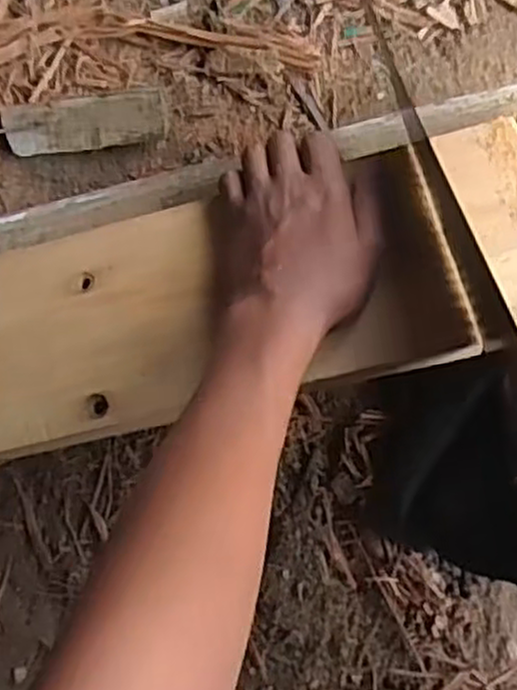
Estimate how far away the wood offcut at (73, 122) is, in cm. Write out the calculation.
Edges: (2, 133), (168, 110)
True span ≈ 12.6 cm
Span in pixels = √((168 - 2)² + (133 - 110)²) = 168 px
Focal length ≈ 770 px
Distance from the camera = focal length × true span / span in pixels = 770 × 12.6 / 168 = 57.8 cm
